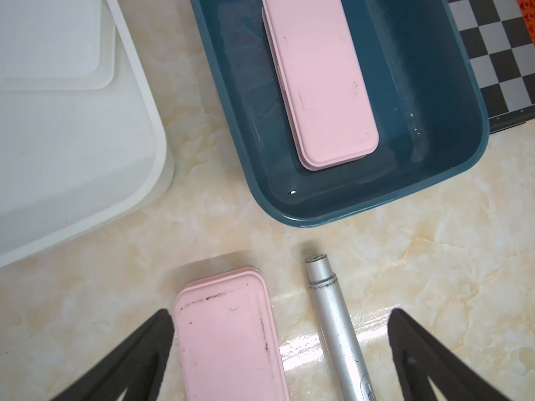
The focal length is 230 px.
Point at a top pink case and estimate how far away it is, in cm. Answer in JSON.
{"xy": [329, 113], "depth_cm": 23.4}
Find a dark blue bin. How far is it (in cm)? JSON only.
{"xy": [430, 113], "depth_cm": 26.8}
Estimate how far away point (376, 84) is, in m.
0.284
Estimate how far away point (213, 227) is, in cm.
24.8
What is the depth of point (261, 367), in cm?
20.9
